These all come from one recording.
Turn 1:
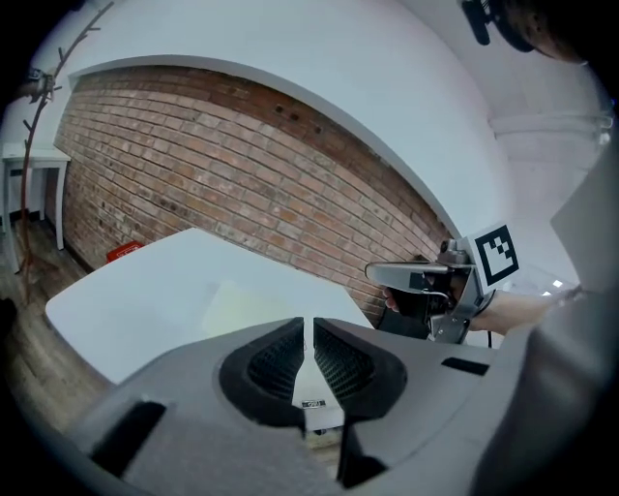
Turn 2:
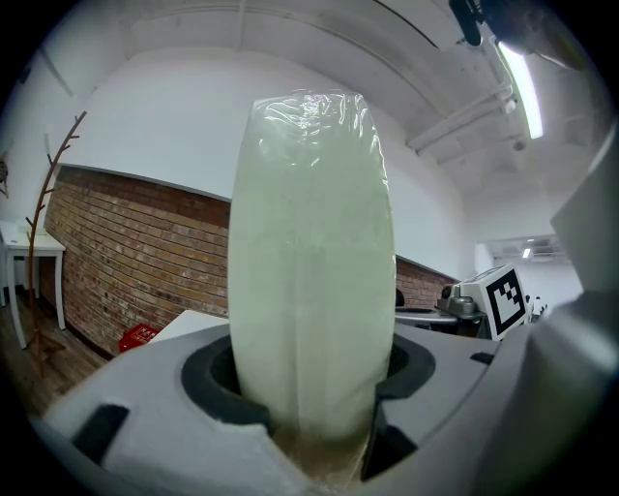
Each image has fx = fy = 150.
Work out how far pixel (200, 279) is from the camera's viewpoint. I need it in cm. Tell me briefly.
Close to 73.0 cm.
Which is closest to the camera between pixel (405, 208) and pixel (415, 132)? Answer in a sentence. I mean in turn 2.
That would be pixel (405, 208).
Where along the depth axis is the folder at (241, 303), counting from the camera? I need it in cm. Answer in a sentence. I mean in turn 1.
Its depth is about 33.3 cm.
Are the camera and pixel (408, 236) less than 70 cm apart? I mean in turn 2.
Nope.
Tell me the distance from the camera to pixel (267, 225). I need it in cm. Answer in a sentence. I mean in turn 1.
I'd estimate 62.1 cm.
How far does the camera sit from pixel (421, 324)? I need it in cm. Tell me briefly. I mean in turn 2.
Somewhere near 11.7 cm.
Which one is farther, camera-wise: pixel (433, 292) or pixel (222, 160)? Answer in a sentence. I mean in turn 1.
Pixel (222, 160) is the farther one.
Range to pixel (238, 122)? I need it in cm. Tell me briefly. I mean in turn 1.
Roughly 46.8 cm from the viewpoint.
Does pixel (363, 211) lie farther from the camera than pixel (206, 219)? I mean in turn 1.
Yep.
